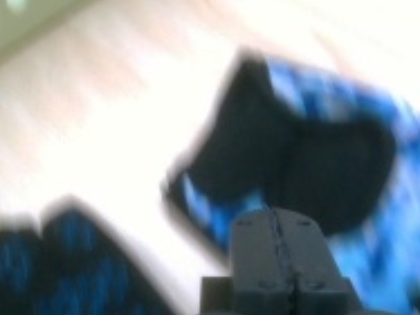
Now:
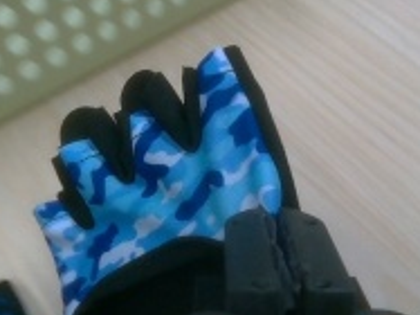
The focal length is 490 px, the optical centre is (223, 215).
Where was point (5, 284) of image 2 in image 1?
[71, 210]
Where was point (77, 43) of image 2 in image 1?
out of view
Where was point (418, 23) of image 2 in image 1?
out of view
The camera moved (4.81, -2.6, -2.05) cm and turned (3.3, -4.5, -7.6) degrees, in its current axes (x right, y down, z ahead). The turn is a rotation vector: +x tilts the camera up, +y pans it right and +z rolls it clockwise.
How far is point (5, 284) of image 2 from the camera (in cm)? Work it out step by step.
Same point in image 1: (71, 210)
Lens distortion: small
With the camera's turn undone = (71, 210) rotated by (-3.3, 4.5, 7.6) degrees = (112, 221)
Parallax in x = 112 - 5 = 107 px
Pixels from centre = 112 - 223 = -111 px
Depth = (focal length * move right - pixels from centre * move ahead) / parallax = (490 * 4.81 - (-111) * (-2.05)) / 107 = (2356.9 - 227.55) / 107 = 2129.35 / 107 = 19.9 cm
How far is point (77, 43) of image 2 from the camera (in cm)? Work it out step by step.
Same point in image 1: out of view, so can't triangulate
Estimated depth ~ 24.6 cm
